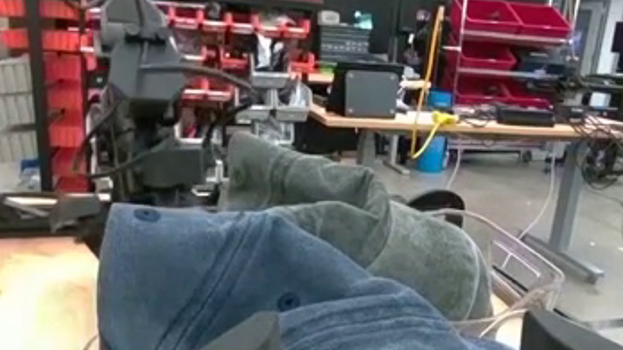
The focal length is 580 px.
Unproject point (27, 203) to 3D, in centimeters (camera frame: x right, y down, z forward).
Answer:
(-35.6, 3.8, 74.8)

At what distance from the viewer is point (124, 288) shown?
0.707 ft

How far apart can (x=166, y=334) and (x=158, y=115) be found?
0.34 meters

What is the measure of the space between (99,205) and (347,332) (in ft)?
1.23

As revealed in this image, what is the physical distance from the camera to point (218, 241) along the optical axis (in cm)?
22.4

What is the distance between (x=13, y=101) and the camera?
9.938 ft

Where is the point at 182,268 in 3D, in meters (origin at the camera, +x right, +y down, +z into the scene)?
(-0.048, 0.036, 0.219)

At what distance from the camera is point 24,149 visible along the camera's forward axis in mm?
3080

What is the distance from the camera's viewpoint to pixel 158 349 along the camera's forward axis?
21.5cm

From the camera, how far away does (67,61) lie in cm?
300.9

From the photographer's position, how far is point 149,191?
54.6 centimetres

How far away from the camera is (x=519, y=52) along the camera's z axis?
4.53 m

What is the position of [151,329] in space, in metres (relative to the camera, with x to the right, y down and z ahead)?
(-0.059, 0.057, 0.214)

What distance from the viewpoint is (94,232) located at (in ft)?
1.72
